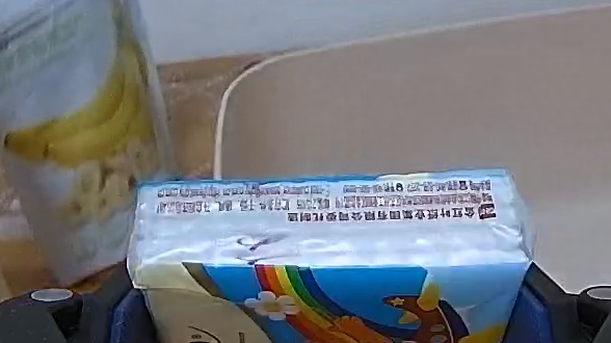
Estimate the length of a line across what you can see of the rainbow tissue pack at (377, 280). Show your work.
Real size ≈ 5.8 cm
Opposite edges: (142, 290), (523, 275)
Apparent size = √((523 - 142)² + (290 - 275)²) = 381 px
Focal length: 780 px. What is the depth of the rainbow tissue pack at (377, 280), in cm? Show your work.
Distance = focal length × real size / apparent size = 780 × 5.8 / 381 = 11.9 cm
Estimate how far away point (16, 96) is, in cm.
34.3
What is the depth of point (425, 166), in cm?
37.1
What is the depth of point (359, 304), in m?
0.12
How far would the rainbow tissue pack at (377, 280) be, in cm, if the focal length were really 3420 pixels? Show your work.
Distance = focal length × real size / apparent size = 3420 × 5.8 / 381 = 52.1 cm
